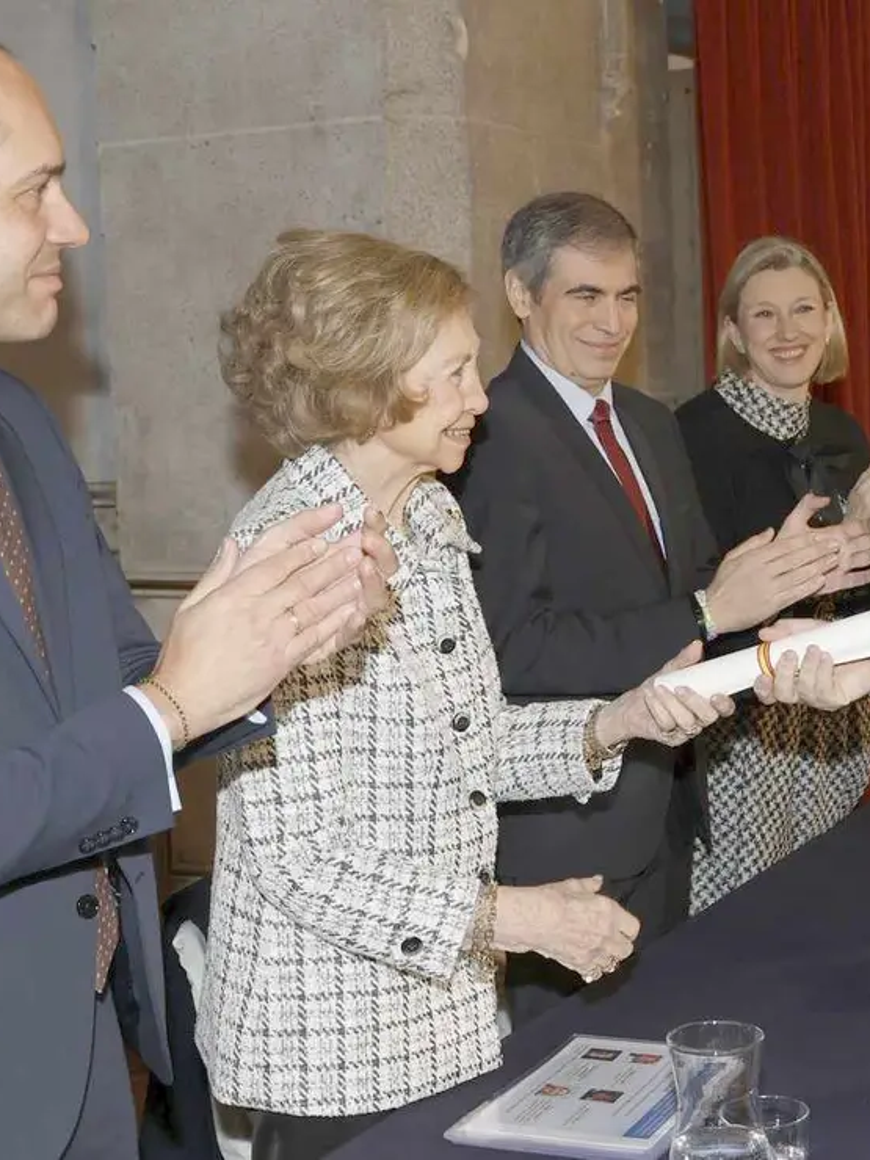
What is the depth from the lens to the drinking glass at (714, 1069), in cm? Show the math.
Edge pixels: (702, 1020), (702, 1124)
Real span parallel to the image plane ~ 10.2 cm
Apparent span = 1124 - 1020 = 104 px
Focal length ~ 1760 px
Distance = focal length * real span / apparent span = 1760 * 10.2 / 104 = 172.6 cm
